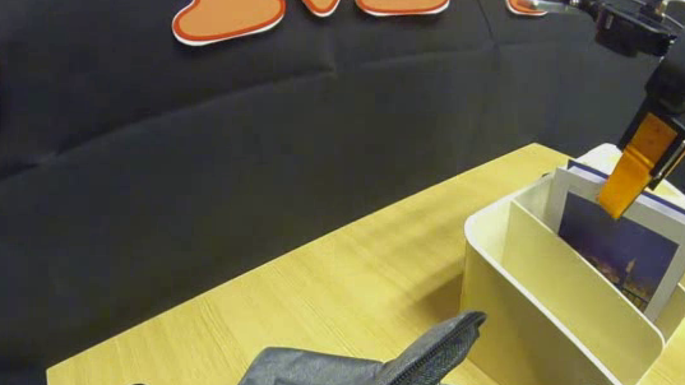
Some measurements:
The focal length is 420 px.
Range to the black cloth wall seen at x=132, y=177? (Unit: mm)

Its depth is about 425 mm.

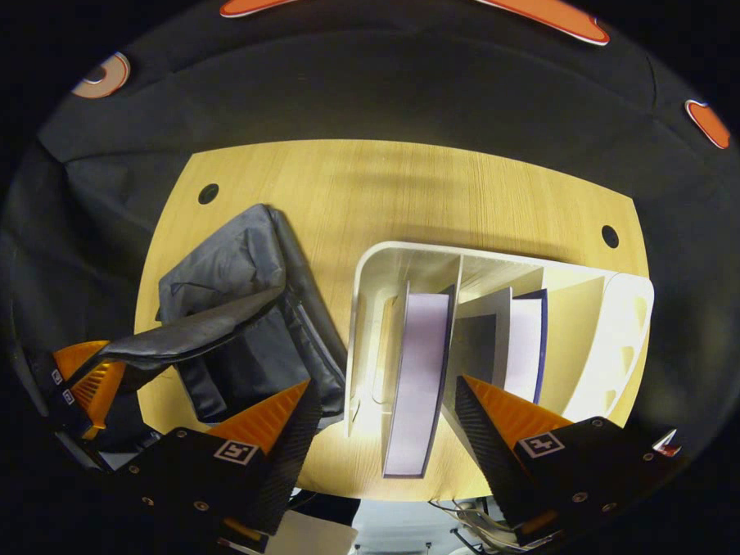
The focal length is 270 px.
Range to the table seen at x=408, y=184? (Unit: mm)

Its depth is about 453 mm.

